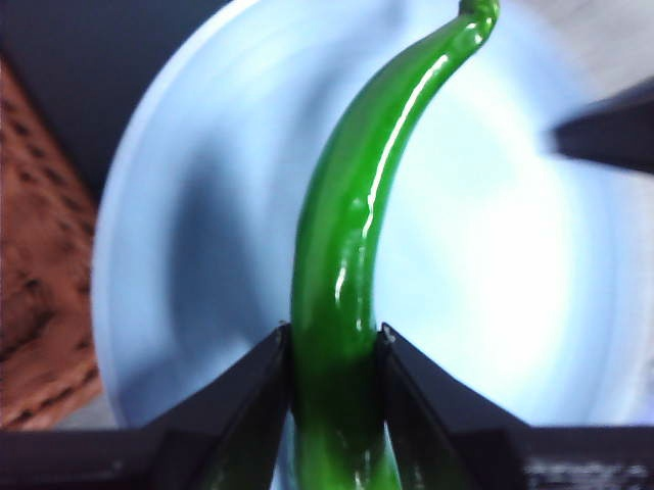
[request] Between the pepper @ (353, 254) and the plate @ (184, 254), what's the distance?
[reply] Straight line: 0.074 meters.
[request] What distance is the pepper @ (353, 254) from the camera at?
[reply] Its depth is about 0.129 meters.
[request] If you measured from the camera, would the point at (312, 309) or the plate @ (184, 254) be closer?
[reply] I'd say the point at (312, 309).
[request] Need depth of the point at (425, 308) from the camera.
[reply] Somewhere near 0.210 meters.
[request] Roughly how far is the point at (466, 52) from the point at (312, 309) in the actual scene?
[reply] Best guess: 0.098 meters.
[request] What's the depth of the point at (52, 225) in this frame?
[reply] I'd estimate 0.198 meters.
